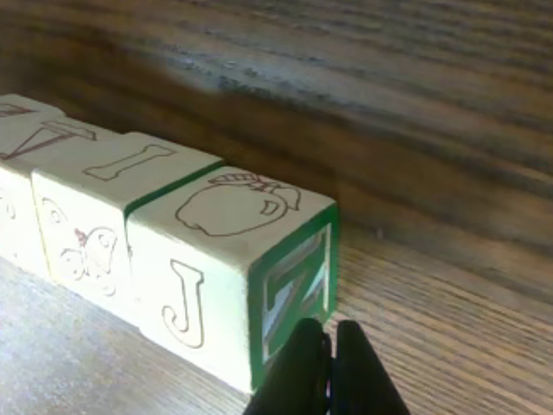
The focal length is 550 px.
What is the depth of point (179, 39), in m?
0.125
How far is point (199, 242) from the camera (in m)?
0.097
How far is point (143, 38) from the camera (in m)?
0.132
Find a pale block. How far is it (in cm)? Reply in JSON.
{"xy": [233, 238], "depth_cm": 9.8}
